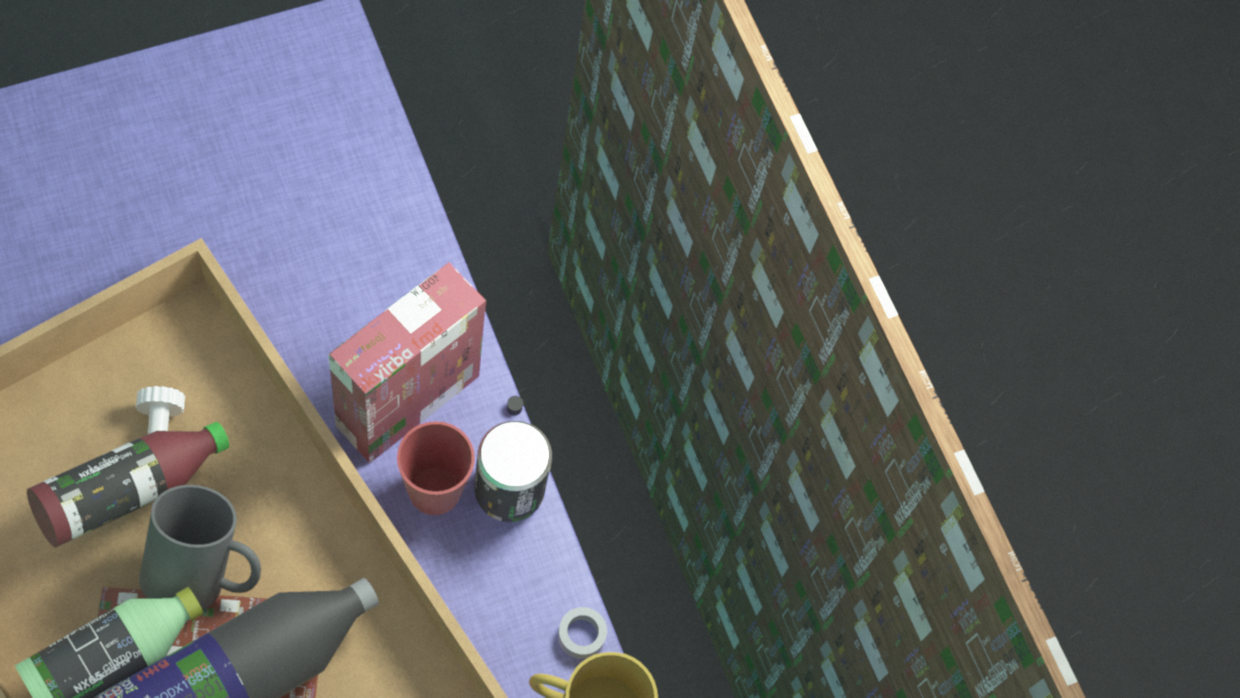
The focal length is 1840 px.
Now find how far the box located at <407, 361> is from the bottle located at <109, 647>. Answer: ~0.38 m
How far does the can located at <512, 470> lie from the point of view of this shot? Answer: ~1.81 m
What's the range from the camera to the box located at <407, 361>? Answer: ~1.76 m
